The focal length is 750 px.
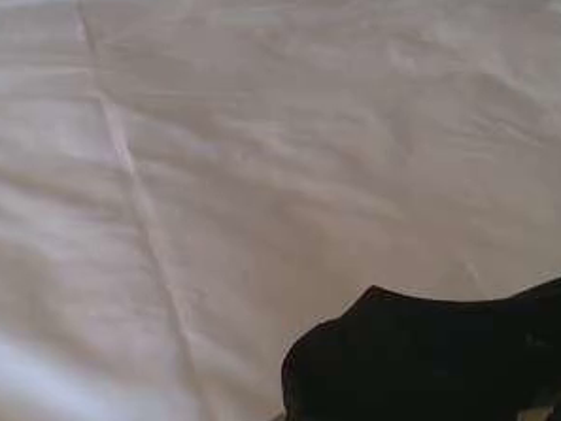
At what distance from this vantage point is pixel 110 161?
0.56 metres

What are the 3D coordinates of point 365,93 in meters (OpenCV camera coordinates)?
(0.079, -0.109, 0.711)

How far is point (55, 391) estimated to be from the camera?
33.7 centimetres

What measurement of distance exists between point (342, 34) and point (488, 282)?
0.51 m

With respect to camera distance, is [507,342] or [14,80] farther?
[14,80]

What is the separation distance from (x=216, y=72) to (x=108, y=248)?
0.34m

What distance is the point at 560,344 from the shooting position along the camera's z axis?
29.9cm

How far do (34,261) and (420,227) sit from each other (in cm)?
24.5

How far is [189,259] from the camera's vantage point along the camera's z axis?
0.43m

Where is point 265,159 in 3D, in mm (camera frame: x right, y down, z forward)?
(-12, -38, 578)

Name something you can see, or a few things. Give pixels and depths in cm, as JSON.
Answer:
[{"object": "duvet", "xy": [121, 182], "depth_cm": 52.6}]

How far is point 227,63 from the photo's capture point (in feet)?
2.56

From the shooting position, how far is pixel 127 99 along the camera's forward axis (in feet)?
2.18

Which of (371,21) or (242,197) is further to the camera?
(371,21)

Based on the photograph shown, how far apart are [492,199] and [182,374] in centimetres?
28.3

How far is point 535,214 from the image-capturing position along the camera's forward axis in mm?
514

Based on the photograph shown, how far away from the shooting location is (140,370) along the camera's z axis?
1.138ft

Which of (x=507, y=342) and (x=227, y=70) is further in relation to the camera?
(x=227, y=70)
